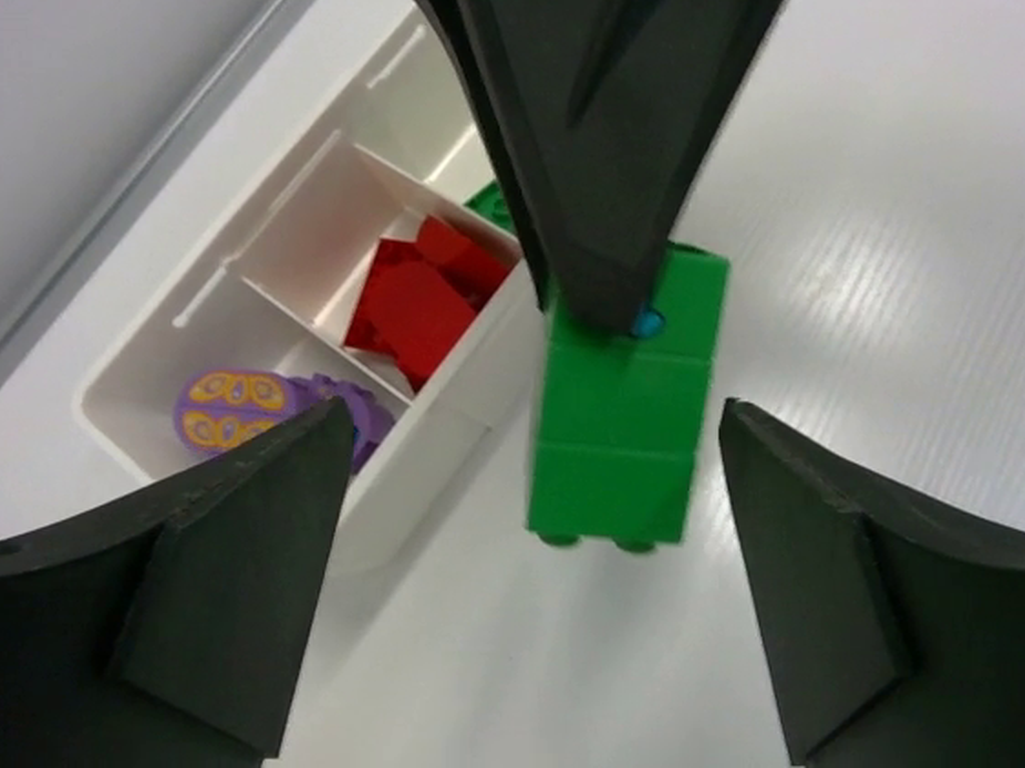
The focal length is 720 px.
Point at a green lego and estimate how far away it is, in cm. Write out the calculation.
Location: (621, 413)
Edges: (543, 382), (705, 408)
Apparent size = √((705 - 543)² + (408 - 382)²) = 164 px
True size ≈ 3.1 cm
Depth = focal length · true size / apparent size = 720 · 3.1 / 164 = 13.6 cm
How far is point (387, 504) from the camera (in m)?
0.299
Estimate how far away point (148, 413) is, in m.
0.337
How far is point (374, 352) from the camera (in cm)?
37.2
